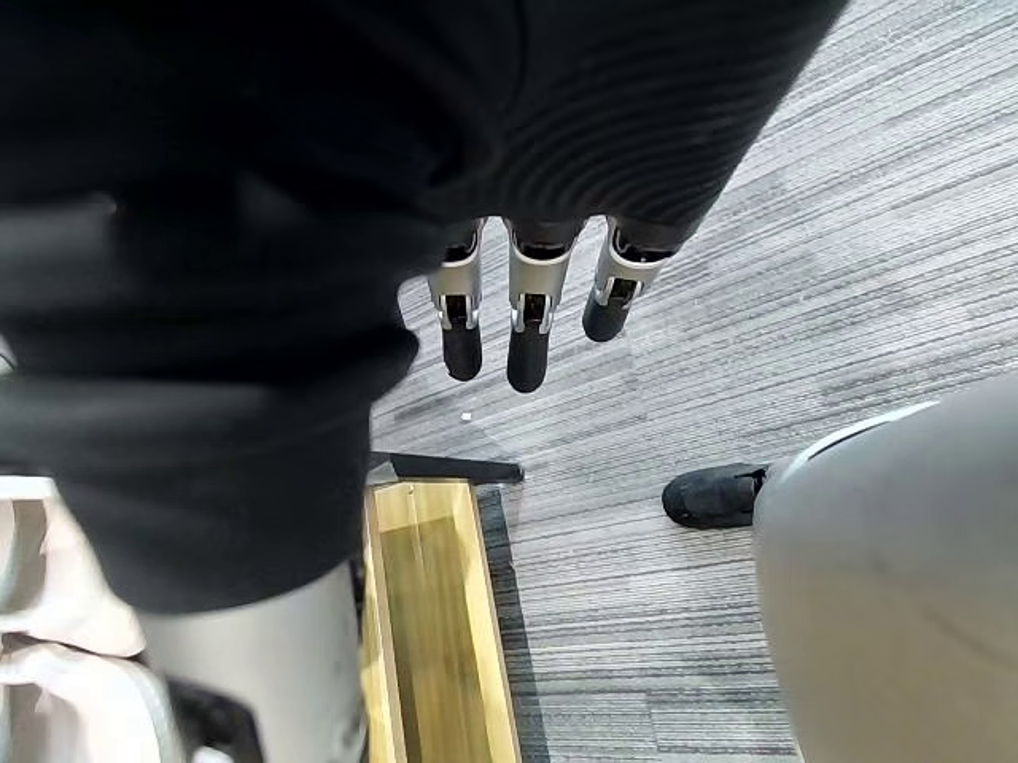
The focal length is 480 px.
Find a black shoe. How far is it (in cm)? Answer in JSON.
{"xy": [705, 499], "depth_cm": 50.9}
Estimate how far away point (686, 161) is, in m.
0.067
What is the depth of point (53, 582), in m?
0.283
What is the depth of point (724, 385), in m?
0.533
